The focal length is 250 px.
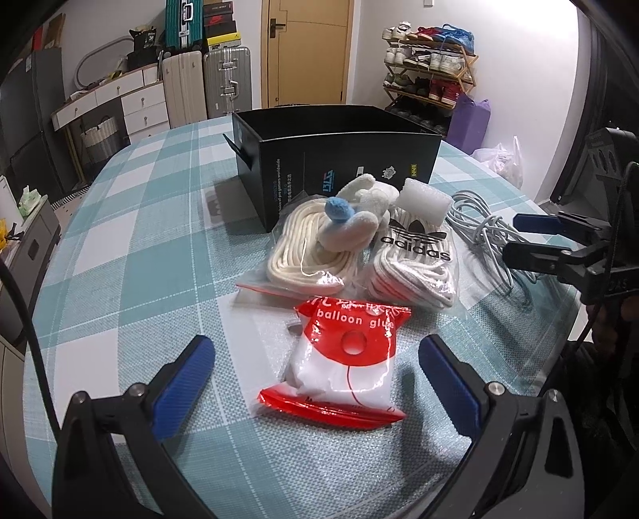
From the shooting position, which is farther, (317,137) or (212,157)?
(212,157)

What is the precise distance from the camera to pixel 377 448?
0.089 meters

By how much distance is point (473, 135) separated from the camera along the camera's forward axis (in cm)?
110.1

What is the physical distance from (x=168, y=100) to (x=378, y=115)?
1.795 metres

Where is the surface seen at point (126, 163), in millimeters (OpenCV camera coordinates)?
(-346, -184, 313)

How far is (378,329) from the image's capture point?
0.112m

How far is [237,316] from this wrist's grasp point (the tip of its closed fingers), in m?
0.047

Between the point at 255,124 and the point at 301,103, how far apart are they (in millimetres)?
2380

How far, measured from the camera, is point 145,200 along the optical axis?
0.223 meters

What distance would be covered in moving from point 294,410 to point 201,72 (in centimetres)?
196.5

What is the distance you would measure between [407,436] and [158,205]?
286 mm

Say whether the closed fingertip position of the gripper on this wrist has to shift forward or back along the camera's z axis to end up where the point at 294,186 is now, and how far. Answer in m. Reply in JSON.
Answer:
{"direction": "forward", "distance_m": 0.039}

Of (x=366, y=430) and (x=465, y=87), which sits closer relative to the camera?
(x=366, y=430)

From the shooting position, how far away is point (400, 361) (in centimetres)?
12.2

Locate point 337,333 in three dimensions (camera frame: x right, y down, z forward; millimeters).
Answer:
(9, 32, 110)

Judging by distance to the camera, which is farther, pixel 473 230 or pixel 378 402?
pixel 473 230

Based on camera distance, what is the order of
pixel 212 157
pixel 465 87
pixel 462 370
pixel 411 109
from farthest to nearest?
pixel 411 109, pixel 465 87, pixel 212 157, pixel 462 370

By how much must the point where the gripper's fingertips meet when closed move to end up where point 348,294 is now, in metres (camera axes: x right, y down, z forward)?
(0.018, -0.018, 0.008)

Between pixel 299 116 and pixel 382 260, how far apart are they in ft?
0.659

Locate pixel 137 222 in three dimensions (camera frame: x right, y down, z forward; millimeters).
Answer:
(-181, -44, 196)

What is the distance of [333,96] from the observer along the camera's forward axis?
6.999 feet

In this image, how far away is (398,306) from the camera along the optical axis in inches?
5.59

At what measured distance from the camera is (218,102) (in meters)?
1.415

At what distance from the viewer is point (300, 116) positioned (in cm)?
23.7

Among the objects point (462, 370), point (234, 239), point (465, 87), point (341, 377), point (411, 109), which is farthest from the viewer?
point (411, 109)

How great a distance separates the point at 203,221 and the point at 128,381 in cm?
14.4

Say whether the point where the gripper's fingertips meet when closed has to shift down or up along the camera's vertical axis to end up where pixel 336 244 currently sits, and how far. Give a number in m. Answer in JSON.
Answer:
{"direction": "up", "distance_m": 0.046}
